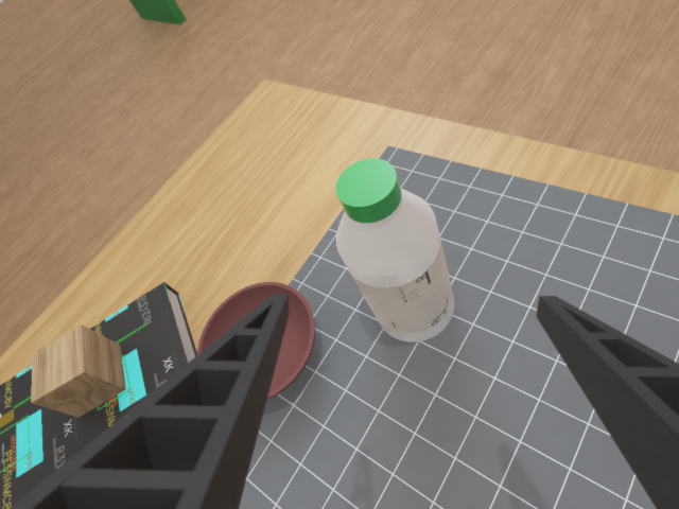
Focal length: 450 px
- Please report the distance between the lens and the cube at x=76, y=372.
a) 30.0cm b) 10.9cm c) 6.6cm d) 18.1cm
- a)
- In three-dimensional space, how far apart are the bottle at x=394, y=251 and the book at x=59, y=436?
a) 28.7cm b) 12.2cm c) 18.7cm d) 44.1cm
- a)
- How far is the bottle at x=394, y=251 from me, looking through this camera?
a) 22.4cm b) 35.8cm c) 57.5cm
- a)
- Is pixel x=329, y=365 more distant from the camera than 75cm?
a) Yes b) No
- b)
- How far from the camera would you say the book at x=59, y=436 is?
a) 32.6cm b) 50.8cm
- a)
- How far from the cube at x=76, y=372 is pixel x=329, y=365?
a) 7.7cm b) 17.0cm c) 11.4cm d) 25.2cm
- b)
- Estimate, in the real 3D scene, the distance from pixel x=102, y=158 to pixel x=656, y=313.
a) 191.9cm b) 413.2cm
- a)
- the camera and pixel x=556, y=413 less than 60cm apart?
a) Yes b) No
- a)
